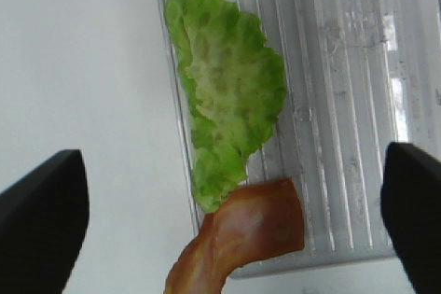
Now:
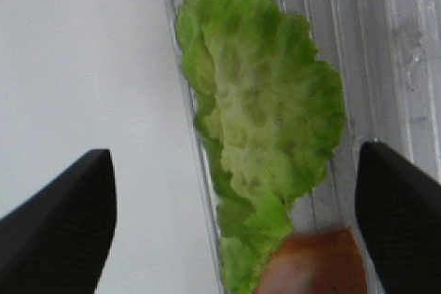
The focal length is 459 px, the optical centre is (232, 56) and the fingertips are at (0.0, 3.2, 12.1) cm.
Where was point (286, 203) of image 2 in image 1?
[242, 156]
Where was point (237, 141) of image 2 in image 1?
[206, 105]
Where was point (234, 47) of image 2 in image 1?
[204, 35]
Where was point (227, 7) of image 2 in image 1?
[200, 5]
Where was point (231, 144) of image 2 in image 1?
[202, 106]
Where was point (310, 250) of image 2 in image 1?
[260, 196]
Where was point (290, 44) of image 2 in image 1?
[246, 35]
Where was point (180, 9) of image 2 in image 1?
[168, 0]
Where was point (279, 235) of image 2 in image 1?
[236, 181]
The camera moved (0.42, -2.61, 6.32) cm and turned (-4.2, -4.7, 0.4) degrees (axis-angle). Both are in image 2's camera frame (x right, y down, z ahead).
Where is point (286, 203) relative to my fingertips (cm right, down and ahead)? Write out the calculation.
Same point in image 1: (242, 156)
Lens distortion: small
Corrected for the turn = (242, 156) rotated by (4.2, 4.7, -0.4) degrees = (280, 121)
Shift in y = 121 − 203 = -82 px
Pixels from centre = 121 − 56 = 65 px
Depth = (focal length × move down − pixels from centre × move ahead) / shift = (459 × (-2.61) − 65 × 6.32) / (-82) = (-1197.99 − 410.8) / (-82) = -1608.79 / (-82) = 19.6 cm
Right of the camera = (x − centre x) × depth / focal length = (286 − 232) × 19.6 / 459 = 2.3 cm
Down from the camera = (y − centre y) × depth / focal length = (203 − 56) × 19.6 / 459 = 6.3 cm
From the fingertips = (right, down, depth) − fingertips = (2.3, 6.3, 19.6) − (0.0, 3.2, 12.1) = (2.3, 3.1, 7.5) cm
Between the fingers? no
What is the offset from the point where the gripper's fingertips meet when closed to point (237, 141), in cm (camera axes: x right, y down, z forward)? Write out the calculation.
Same point in image 1: (206, 105)
Lens distortion: small
Corrected for the turn = (206, 105) rotated by (4.2, 4.7, -0.4) degrees = (244, 71)
Shift in y = 71 − 141 = -70 px
Pixels from centre = 71 − 56 = 15 px
Depth = (focal length × move down − pixels from centre × move ahead) / shift = (459 × (-2.61) − 15 × 6.32) / (-70) = (-1197.99 − 94.8) / (-70) = -1292.79 / (-70) = 18.5 cm
Right of the camera = (x − centre x) × depth / focal length = (237 − 232) × 18.5 / 459 = 0.2 cm
Down from the camera = (y − centre y) × depth / focal length = (141 − 56) × 18.5 / 459 = 3.4 cm
From the fingertips = (right, down, depth) − fingertips = (0.2, 3.4, 18.5) − (0.0, 3.2, 12.1) = (0.2, 0.2, 6.4) cm
Between the fingers? no
